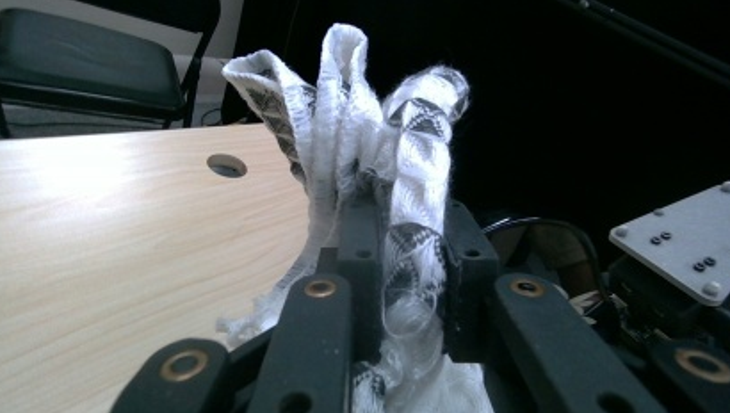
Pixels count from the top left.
Comparing the spot at pixel <36, 260> and the spot at pixel <150, 210>, the smaller distance from the camera belongs to the spot at pixel <36, 260>.
The range from the camera to the spot at pixel <298, 289> is 7cm.
The spot at pixel <241, 182> and the spot at pixel <435, 230> differ in depth, and the closer of them is the spot at pixel <435, 230>.
In camera coordinates, the spot at pixel <182, 221> has a depth of 39cm.
The spot at pixel <405, 230> lies at roughly 8cm from the camera.
Measured point to point, the spot at pixel <36, 260> and the spot at pixel <150, 210> are 10cm apart.
Measured point to point, the spot at pixel <241, 182> and the spot at pixel <182, 221> are 10cm apart.
